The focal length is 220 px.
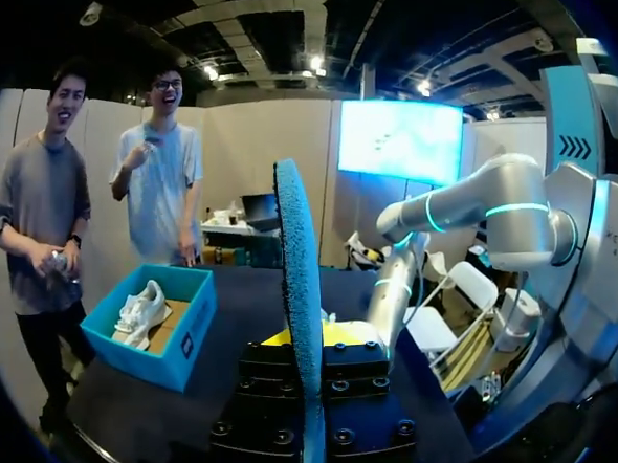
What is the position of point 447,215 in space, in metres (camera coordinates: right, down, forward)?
(0.267, -0.033, 0.367)

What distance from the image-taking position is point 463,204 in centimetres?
31.9

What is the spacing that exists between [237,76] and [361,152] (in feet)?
15.816

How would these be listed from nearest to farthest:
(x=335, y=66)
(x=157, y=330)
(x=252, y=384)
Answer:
(x=252, y=384), (x=157, y=330), (x=335, y=66)

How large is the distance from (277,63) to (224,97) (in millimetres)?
1837

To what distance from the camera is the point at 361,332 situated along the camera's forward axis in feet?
1.193

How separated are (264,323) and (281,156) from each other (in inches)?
74.91

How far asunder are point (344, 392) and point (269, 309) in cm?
70.7

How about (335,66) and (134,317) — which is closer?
(134,317)

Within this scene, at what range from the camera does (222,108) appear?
2150 millimetres

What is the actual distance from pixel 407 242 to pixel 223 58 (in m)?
5.842

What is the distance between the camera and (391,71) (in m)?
3.761

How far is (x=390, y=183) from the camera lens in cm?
205.3

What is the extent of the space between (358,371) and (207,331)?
64.9 centimetres

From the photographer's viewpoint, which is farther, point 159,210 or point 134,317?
point 159,210

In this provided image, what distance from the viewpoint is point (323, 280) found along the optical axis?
94.1 cm

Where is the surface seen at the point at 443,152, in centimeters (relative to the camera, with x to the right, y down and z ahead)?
(100.1, -60.0, 136.1)

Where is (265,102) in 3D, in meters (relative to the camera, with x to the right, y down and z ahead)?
(-0.474, -1.393, 2.064)

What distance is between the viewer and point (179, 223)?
0.974 metres

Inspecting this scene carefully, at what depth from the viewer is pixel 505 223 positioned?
0.229m

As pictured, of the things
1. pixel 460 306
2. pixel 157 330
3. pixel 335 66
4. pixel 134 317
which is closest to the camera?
pixel 134 317

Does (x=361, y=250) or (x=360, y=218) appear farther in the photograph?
(x=360, y=218)

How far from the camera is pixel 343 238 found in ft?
7.706
